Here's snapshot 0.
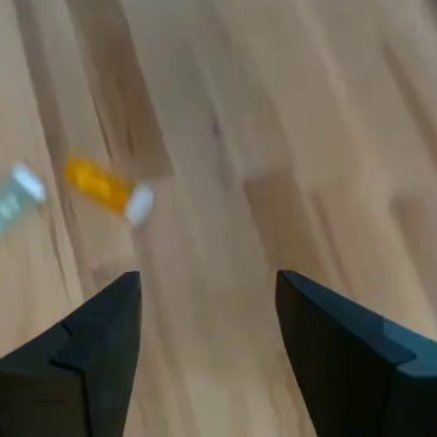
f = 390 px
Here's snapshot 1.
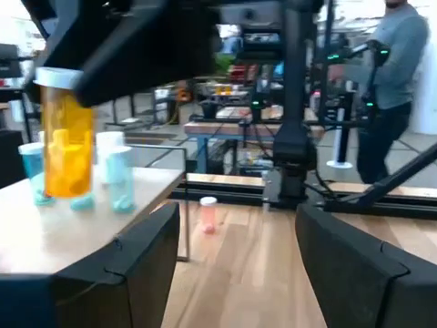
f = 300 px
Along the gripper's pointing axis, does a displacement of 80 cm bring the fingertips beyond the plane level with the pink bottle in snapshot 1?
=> Yes.
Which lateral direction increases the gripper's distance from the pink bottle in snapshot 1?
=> Right.
